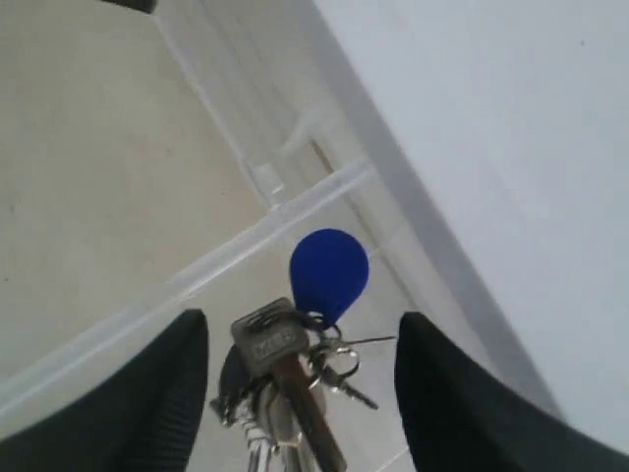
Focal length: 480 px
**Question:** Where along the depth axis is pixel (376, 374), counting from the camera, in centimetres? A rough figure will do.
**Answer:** 34 cm, roughly.

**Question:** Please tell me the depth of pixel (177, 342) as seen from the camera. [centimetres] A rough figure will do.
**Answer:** It's roughly 10 cm from the lens.

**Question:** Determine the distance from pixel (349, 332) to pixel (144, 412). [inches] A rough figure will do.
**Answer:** The distance is about 11 in.

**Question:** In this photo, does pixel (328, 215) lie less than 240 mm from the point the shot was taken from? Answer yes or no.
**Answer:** no

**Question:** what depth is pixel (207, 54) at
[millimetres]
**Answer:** The depth is 351 mm.

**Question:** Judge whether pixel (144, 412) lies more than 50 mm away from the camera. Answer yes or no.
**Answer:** yes

